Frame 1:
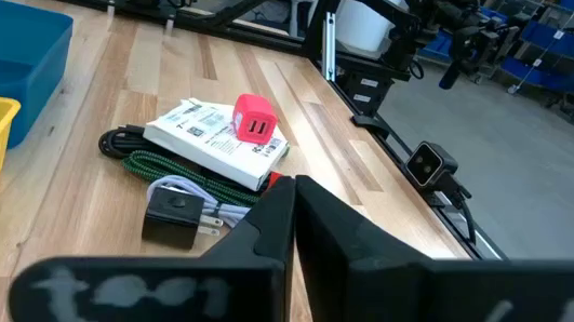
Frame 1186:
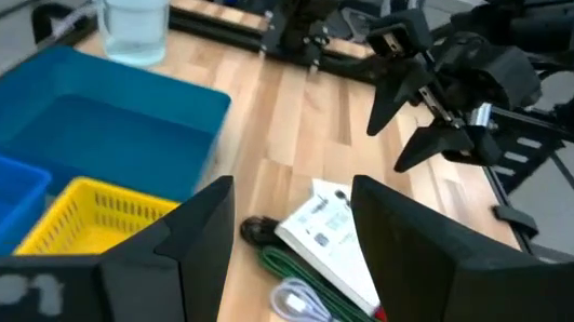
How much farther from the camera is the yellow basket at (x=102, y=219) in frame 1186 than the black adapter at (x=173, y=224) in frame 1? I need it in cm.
10.0 centimetres.
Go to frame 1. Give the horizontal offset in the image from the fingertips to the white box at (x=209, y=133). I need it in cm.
6.4 centimetres to the left.
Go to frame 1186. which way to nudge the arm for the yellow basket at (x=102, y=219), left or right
Left.
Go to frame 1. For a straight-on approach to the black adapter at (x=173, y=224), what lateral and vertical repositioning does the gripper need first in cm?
7.5 centimetres to the left, 9.1 centimetres down.
